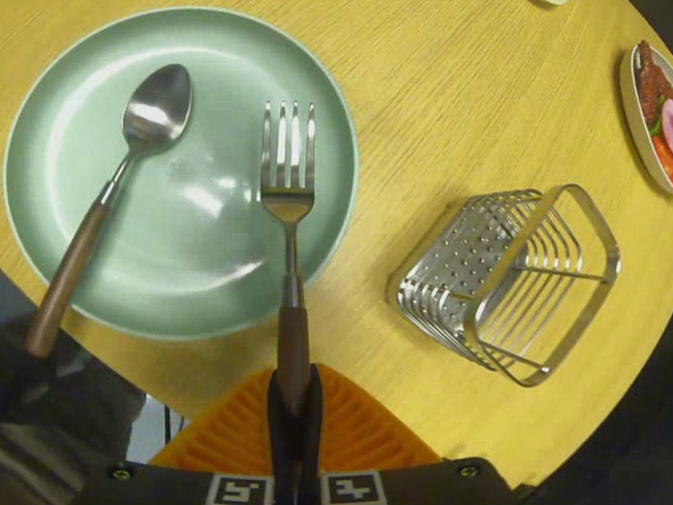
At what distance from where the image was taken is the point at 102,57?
0.580ft

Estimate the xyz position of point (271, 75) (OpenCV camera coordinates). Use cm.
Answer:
(-3.8, -12.5, 21.2)

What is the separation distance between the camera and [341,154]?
215 millimetres

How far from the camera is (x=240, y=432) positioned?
9.8 centimetres

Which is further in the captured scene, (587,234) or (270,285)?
(587,234)

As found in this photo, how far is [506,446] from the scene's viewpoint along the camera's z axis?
30.2 cm

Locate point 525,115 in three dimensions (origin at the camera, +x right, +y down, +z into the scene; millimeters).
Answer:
(158, -123, 272)

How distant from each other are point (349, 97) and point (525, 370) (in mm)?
285

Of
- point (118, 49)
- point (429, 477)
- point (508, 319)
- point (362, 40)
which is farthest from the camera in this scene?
point (508, 319)

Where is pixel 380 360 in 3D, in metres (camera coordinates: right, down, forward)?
(0.031, 0.086, 0.260)

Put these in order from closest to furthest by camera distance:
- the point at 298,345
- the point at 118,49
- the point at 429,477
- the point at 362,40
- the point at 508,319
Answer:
the point at 429,477 < the point at 298,345 < the point at 118,49 < the point at 362,40 < the point at 508,319

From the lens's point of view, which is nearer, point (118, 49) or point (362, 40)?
point (118, 49)

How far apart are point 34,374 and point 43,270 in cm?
34.3

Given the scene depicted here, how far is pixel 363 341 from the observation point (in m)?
0.255

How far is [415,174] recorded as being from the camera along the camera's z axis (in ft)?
0.836

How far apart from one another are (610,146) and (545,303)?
189mm

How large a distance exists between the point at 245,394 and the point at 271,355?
0.117 meters

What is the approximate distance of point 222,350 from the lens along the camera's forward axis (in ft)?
0.746

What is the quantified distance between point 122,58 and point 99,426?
0.441 metres

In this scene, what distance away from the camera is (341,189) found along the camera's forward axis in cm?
21.4

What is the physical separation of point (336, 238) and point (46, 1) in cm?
30.3

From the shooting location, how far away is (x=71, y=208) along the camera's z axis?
0.623 feet

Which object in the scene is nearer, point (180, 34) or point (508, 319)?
point (180, 34)
